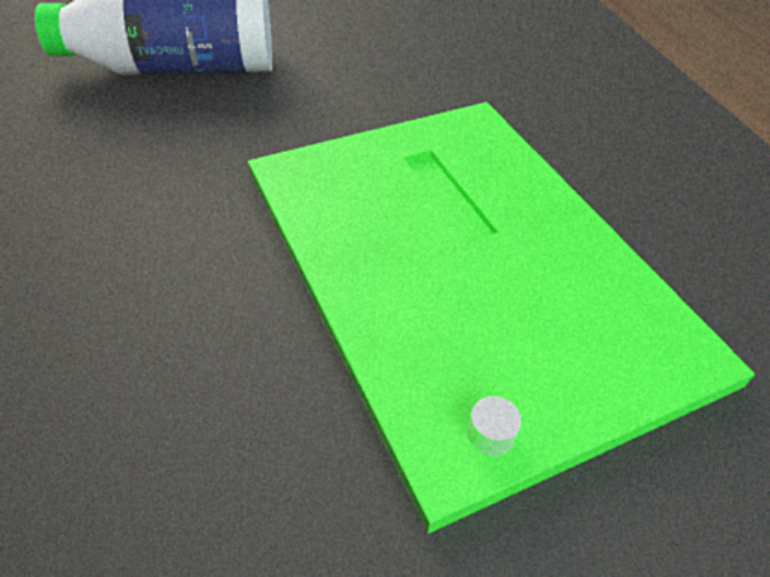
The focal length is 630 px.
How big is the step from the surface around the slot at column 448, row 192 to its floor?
5 millimetres
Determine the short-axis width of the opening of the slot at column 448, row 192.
18 millimetres
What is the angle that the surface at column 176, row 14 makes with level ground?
47°
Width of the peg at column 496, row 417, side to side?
17 millimetres
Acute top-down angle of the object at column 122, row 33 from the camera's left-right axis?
5°
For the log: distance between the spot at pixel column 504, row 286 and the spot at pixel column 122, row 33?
268 millimetres
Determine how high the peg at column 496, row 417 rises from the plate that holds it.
12 millimetres
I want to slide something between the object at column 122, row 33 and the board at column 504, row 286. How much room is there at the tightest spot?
81 millimetres
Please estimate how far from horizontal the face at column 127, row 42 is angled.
80°
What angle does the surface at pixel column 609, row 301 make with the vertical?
90°
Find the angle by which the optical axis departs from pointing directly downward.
41°
